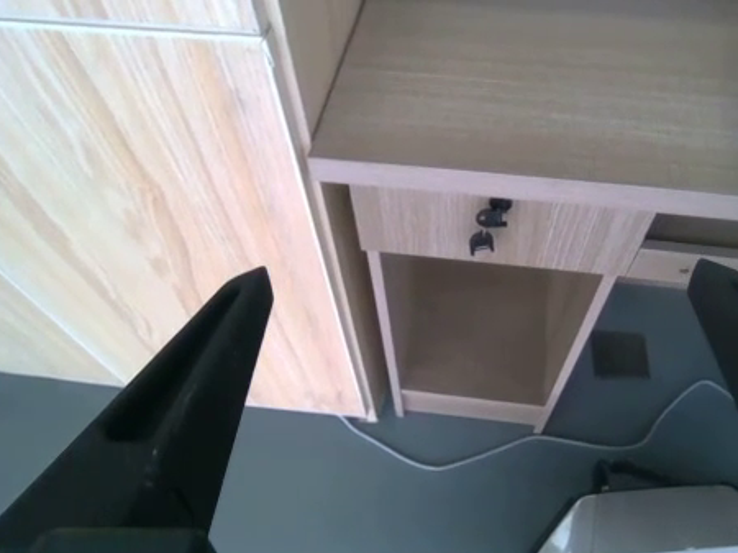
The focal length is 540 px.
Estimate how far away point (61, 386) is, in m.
1.139
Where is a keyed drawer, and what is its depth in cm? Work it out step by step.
Position in the image: (561, 237)
Endpoints: (357, 218), (639, 243)
Size in pixels = √((639 - 357)² + (243 - 218)²) = 283 px
True size ≈ 28.6 cm
Depth = focal length · true size / size in pixels = 540 · 28.6 / 283 = 54.6 cm
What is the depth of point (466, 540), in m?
0.967
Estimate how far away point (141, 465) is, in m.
0.078
